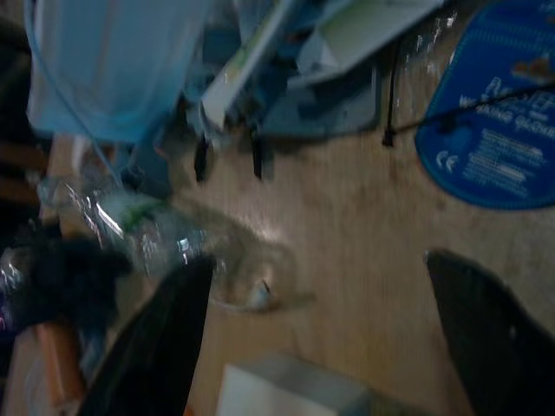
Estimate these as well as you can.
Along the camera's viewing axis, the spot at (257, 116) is 9.8 in out.
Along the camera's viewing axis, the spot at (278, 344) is 9.0 in out.
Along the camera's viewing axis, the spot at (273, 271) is 9.5 in out.
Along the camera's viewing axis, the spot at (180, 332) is 3.1 in out.
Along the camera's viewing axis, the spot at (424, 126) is 7.4 in out.
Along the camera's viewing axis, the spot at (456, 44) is 7.3 in out.
